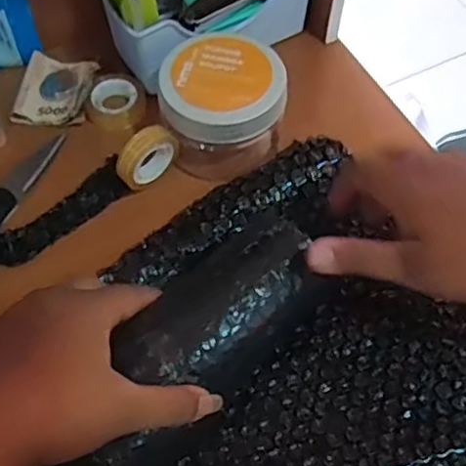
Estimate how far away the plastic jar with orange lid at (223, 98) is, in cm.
46.0
